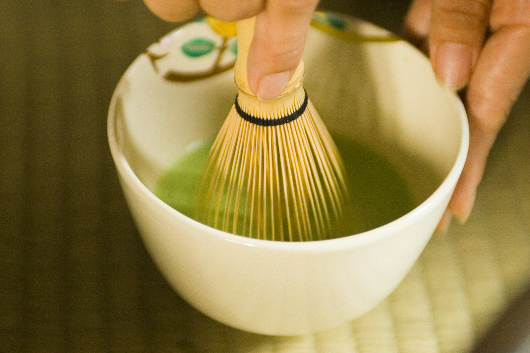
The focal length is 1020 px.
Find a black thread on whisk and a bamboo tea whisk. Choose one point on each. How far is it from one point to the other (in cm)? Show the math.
Black thread on whisk: pixel (271, 121), depth ≈ 33.0 cm
Bamboo tea whisk: pixel (273, 164), depth ≈ 34.5 cm
Offset across the image ≈ 1.5 cm
Depth offset = 34.5 − 33.0 = 1.5 cm
Total distance = √(offset across the image² + depth offset²) = √(1.5² + 1.5²) = 2.1 cm
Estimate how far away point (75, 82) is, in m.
0.423
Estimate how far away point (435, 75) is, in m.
0.357
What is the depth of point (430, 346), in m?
0.344
